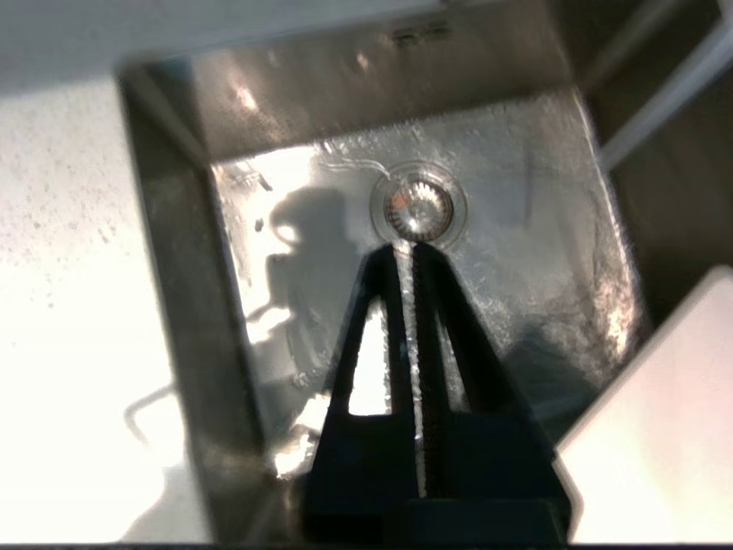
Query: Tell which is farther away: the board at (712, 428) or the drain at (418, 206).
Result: The drain
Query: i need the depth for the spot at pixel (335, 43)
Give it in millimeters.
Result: 450 mm
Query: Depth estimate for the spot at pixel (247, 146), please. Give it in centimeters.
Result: 57.9 cm
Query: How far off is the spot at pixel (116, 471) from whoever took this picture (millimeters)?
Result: 353 mm
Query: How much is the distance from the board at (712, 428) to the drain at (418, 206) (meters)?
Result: 0.379 m
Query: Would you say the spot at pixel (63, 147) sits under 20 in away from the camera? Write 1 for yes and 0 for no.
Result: 1
